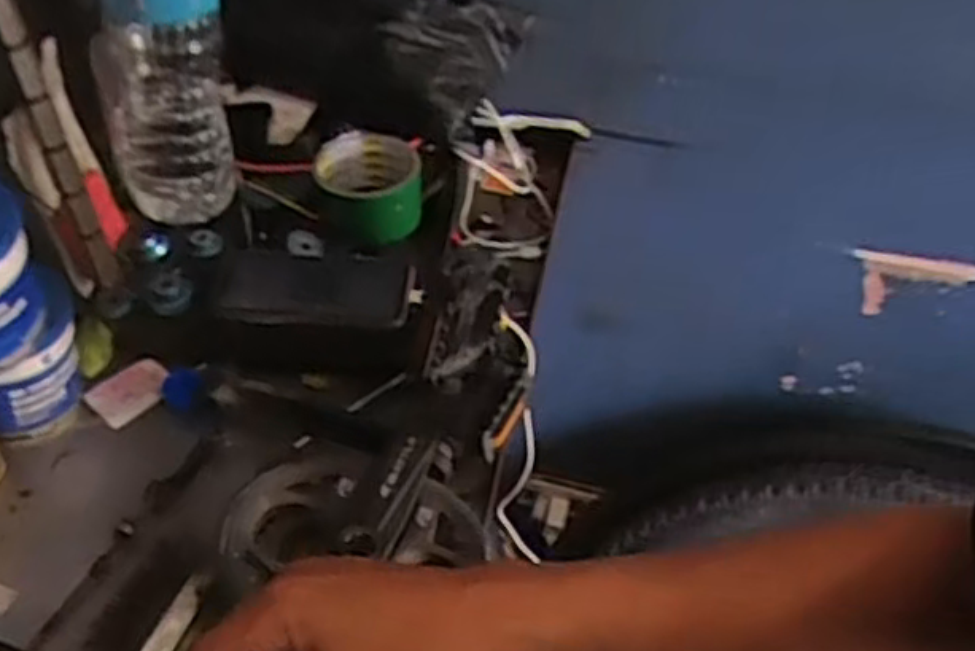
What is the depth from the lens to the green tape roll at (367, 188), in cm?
82.5
